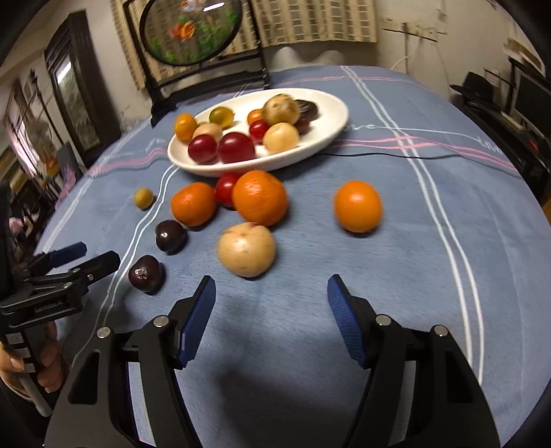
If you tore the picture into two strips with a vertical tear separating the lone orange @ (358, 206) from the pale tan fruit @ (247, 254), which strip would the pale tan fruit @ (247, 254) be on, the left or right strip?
Left.
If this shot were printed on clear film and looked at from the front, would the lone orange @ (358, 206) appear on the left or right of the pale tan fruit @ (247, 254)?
Right.
